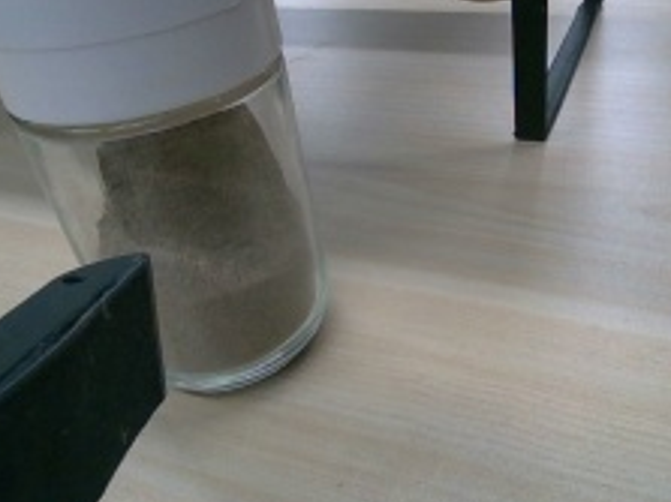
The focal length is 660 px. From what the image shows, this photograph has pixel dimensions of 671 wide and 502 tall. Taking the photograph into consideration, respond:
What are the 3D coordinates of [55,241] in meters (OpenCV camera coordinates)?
(-0.098, -0.003, 0.241)

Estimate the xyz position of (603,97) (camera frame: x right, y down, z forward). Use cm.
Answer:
(11.7, -6.7, 27.5)

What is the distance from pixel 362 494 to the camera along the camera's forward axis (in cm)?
14.1

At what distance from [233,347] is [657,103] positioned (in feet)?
0.689

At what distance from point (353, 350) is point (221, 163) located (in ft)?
0.216

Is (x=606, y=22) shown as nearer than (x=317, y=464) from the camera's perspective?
No

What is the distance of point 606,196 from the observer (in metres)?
0.216

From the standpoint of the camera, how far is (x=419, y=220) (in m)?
0.220

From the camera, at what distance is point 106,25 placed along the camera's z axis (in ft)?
0.379

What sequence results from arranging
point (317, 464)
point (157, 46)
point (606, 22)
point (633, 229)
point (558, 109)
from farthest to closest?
1. point (606, 22)
2. point (558, 109)
3. point (633, 229)
4. point (317, 464)
5. point (157, 46)

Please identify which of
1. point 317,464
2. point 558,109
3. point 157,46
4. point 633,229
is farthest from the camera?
point 558,109

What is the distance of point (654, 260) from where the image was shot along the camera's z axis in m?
0.187

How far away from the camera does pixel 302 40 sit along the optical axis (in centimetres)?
38.2

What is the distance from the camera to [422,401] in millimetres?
159

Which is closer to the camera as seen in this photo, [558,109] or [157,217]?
[157,217]

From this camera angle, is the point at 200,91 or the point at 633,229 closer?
the point at 200,91

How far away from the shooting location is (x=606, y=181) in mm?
223

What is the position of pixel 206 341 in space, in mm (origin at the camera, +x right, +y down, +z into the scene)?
(-30, 21, 159)

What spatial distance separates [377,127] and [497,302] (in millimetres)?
122

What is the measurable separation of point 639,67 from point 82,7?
26.6 cm

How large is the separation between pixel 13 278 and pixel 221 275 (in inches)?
4.37

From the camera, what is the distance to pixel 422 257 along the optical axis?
20.5 centimetres

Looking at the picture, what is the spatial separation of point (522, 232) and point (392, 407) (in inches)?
3.13
